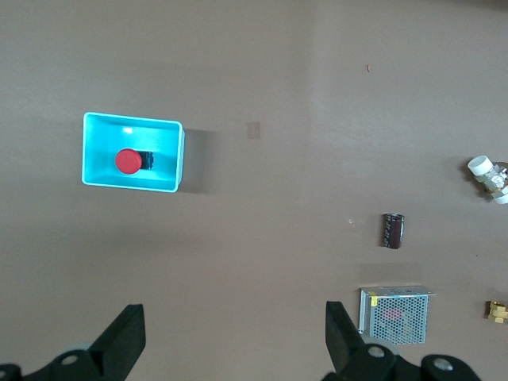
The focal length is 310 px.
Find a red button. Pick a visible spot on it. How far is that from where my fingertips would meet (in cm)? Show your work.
Where the fingertips would meet: pixel (237, 310), depth: about 16.4 cm
Red button: pixel (128, 160), depth: about 45.5 cm
Ahead = object depth - fingertip depth = 45.5 - 16.4 = 29.1 cm
Right of the fingertips: about -18.0 cm
Down from the fingertips: about -11.2 cm
Distance = sqrt(ahead^2 + right^2 + down^2) = sqrt(29.1^2 + (-18.0)^2 + (-11.2)^2) = 36.0 cm
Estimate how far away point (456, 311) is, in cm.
61.5
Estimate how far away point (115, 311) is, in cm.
56.7
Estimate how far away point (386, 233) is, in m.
0.575
